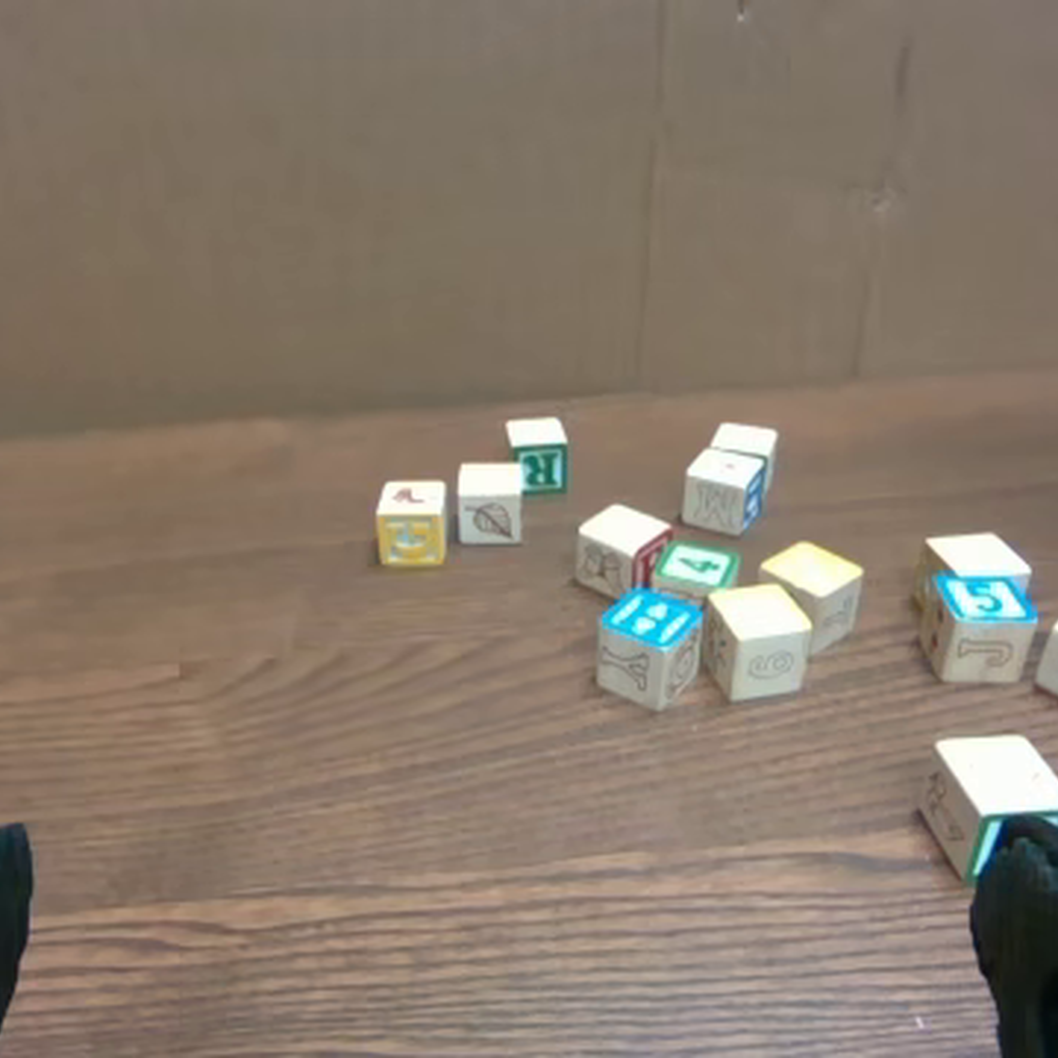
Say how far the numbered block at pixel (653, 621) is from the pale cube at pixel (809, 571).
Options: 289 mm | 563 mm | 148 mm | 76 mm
76 mm
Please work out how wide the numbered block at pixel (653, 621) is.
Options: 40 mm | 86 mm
40 mm
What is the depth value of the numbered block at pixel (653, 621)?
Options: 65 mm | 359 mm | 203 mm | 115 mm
359 mm
